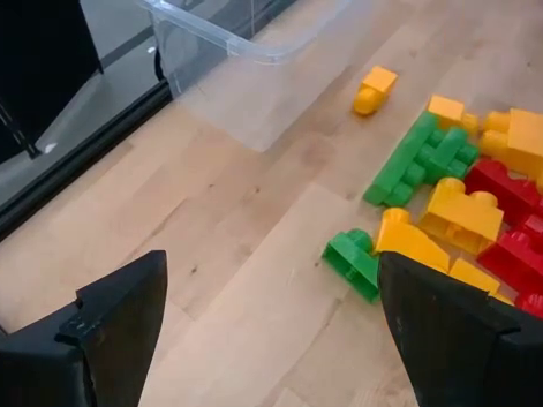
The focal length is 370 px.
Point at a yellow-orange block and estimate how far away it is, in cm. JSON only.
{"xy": [461, 217], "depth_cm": 34.7}
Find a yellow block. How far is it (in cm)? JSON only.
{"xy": [377, 84], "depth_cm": 43.9}
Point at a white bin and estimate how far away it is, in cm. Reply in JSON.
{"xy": [256, 52], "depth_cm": 29.6}
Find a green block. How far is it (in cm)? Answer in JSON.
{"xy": [346, 254], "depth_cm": 32.9}
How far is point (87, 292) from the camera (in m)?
0.081
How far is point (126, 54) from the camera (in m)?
1.888
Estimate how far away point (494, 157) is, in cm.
40.6
